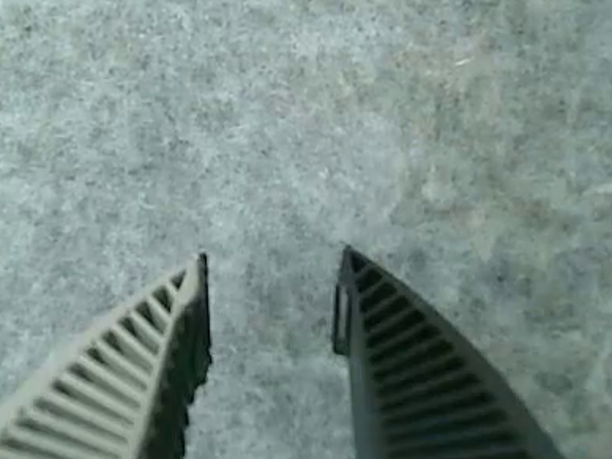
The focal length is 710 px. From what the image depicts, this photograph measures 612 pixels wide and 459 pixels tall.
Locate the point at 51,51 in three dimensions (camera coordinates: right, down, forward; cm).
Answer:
(-5.9, -4.2, 16.3)

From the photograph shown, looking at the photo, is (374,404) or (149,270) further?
(149,270)

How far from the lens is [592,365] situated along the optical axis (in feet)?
0.492

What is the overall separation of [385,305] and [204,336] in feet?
0.102

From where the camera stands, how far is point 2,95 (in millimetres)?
161

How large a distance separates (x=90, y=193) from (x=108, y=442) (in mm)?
81

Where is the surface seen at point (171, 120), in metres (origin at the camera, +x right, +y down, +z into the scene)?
(-0.031, -0.025, 0.160)

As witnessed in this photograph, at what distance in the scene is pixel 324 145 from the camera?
0.159 meters

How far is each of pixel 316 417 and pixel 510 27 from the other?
98 millimetres

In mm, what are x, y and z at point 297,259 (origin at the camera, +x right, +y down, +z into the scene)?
(-2, 6, 153)

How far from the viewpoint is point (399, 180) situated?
0.157 meters

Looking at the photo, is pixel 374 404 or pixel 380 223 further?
pixel 380 223

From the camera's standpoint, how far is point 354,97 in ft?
0.530

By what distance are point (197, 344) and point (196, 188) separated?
4.8cm

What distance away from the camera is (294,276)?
0.501ft

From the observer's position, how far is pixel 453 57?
16.4 centimetres

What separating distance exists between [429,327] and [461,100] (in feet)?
0.228

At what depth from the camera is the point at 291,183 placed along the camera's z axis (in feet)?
0.515

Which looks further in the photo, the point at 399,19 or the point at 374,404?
the point at 399,19

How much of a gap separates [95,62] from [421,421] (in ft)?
0.372

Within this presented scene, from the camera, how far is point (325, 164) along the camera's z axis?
15.8 cm
